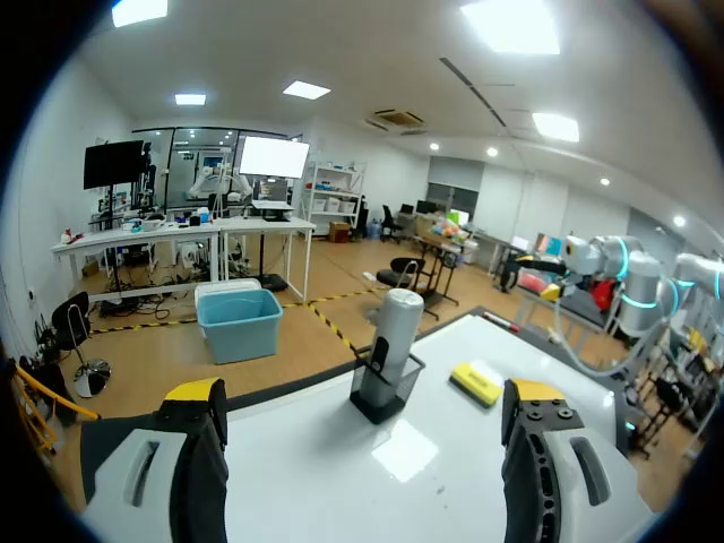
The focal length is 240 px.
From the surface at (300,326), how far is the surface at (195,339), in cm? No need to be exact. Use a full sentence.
The vector from the surface at (300,326) to the surface at (195,339) has a length of 86 cm.
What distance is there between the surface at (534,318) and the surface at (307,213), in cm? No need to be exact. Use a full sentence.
The estimated distance from the surface at (307,213) to the surface at (534,318) is 434 cm.
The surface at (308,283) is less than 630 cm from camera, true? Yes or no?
yes
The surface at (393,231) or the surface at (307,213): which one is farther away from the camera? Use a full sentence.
Between the surface at (393,231) and the surface at (307,213), the greater distance from the camera belongs to the surface at (393,231).
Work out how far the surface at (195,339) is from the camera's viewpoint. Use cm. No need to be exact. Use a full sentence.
The photo places the surface at (195,339) at a depth of 136 cm.
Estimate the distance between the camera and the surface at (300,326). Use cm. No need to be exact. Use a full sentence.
The depth of the surface at (300,326) is 185 cm.
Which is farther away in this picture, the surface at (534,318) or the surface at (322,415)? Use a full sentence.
Of the two, the surface at (534,318) and the surface at (322,415), the farther is the surface at (534,318).
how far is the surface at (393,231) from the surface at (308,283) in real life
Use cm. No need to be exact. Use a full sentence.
From the surface at (308,283) to the surface at (393,231) it is 359 cm.
